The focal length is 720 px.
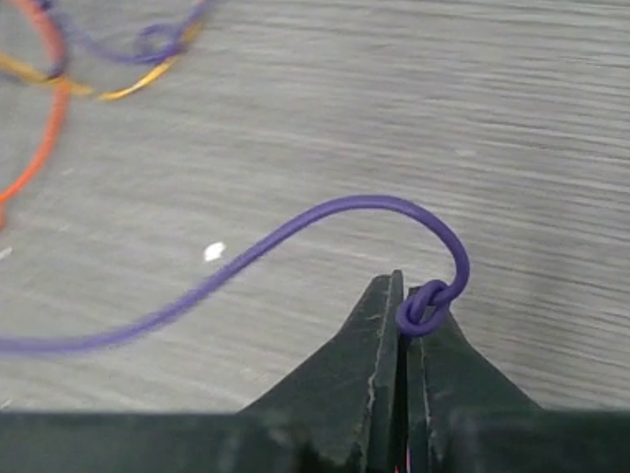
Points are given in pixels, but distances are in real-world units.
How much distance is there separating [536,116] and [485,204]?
2.7cm

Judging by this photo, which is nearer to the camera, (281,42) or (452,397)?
(452,397)

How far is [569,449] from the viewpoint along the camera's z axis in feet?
0.107

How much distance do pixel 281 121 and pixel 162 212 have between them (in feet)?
0.158

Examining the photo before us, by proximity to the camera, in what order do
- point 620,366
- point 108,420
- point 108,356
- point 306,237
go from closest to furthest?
point 108,420 < point 620,366 < point 306,237 < point 108,356

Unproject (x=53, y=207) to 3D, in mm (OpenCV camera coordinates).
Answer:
(-85, -10, 250)

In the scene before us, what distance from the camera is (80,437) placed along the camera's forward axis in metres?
0.036

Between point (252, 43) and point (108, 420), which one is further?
point (252, 43)

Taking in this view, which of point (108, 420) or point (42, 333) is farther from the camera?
point (42, 333)

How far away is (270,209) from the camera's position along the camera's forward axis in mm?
216

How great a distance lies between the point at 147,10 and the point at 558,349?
0.167 meters

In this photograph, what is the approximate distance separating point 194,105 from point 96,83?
0.039m

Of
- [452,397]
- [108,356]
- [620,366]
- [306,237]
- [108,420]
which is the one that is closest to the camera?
[108,420]

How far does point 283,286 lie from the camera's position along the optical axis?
0.213 meters

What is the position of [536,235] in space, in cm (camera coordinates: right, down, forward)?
(5.9, 0.0, 18.3)

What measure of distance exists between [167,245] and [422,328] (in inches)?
5.21

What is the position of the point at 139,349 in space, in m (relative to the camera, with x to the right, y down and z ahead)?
(-0.053, 0.035, 0.232)

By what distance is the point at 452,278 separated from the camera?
0.624ft

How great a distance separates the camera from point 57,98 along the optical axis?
0.827 feet

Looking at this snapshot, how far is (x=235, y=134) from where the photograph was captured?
223 mm

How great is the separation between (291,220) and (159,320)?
5.3cm

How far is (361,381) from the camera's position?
0.303ft

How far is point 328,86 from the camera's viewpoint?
0.211m
